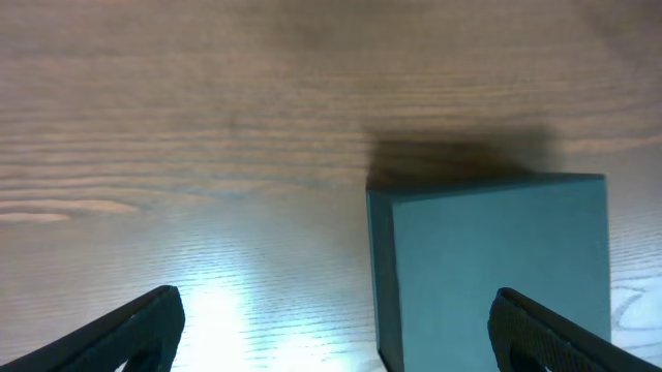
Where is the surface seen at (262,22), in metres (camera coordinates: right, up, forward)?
(-0.069, 0.158, 0.320)

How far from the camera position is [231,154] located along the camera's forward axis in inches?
12.82

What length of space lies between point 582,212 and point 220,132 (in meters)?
0.339

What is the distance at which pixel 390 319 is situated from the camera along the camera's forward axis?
307 mm

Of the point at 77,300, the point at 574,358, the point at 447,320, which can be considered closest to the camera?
the point at 574,358

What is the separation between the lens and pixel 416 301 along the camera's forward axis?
27.5 centimetres

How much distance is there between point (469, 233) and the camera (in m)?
0.279

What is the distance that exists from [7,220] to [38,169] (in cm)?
5.3

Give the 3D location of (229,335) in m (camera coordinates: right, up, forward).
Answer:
(-0.106, -0.151, 0.339)

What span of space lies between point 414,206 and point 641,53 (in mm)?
361

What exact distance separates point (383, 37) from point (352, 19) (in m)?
0.036

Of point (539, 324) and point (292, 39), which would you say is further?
point (292, 39)

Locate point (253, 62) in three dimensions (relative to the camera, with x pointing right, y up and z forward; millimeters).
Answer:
(-77, 120, 322)

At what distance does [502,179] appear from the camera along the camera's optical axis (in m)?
0.357

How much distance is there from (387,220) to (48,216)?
30.8cm

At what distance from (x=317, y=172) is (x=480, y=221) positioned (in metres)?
0.158

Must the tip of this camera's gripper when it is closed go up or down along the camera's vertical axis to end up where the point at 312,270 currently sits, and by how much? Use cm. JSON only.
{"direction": "down", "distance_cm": 5.3}

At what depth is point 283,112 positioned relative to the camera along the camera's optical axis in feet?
1.083

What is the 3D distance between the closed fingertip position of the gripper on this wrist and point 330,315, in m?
0.279

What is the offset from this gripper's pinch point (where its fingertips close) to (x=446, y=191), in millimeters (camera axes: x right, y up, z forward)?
(95, 30, 184)

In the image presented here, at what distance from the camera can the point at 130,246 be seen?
1.042ft

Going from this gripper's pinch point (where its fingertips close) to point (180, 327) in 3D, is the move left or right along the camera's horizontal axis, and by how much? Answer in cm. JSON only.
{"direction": "left", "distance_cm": 4.4}

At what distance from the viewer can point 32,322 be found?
0.309 metres

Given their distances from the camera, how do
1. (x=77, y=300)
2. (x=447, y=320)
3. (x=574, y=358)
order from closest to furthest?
(x=574, y=358), (x=447, y=320), (x=77, y=300)

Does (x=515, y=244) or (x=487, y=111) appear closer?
(x=515, y=244)

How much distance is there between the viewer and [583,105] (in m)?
0.382

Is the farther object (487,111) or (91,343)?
(487,111)
